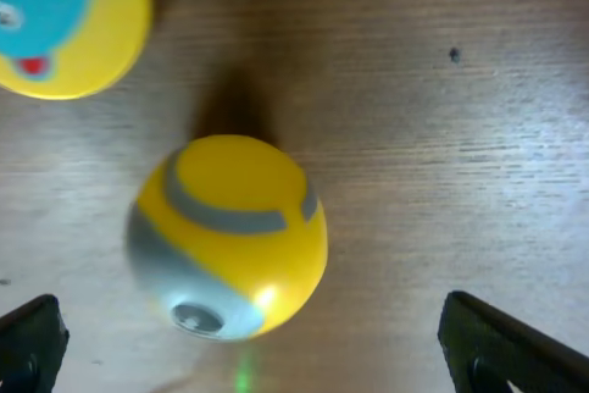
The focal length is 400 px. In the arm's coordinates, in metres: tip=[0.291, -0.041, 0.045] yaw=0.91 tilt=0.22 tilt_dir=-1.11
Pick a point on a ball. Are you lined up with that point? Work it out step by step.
Ball: at (227, 237)
Where the gripper would land: (253, 308)
Gap right in the image ≈ -0.007 m
Gap up in the image ≈ 0.015 m
Image right, in the arm's axes = (cos(yaw), sin(yaw)) = (cos(0.91), sin(0.91)) = (0.614, 0.790)
Image up, in the arm's axes = (-sin(yaw), cos(yaw)) = (-0.790, 0.614)
Move = gap right × image right + gap up × image up = -0.007 × (0.614, 0.790) + 0.015 × (-0.790, 0.614) = (-0.016, 0.004) m
Goal = tip + move = (0.291, -0.041) + (-0.016, 0.004) = (0.275, -0.037) m
Distance to move = √((-0.016)² + 0.004²) = 0.016 m
Lined up (within 0.02 m)? 0.016 < 0.02, so yes
